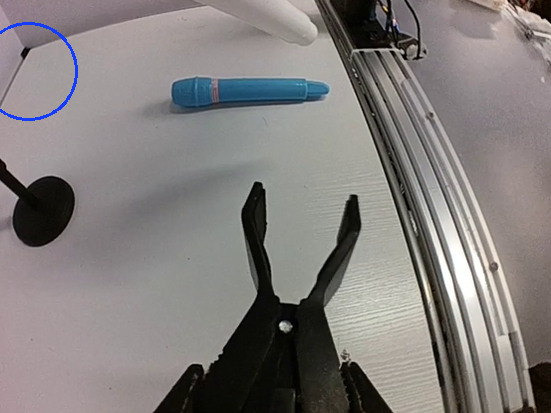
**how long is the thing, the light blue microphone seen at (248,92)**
23.8 centimetres.

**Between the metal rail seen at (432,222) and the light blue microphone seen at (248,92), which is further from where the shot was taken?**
The light blue microphone.

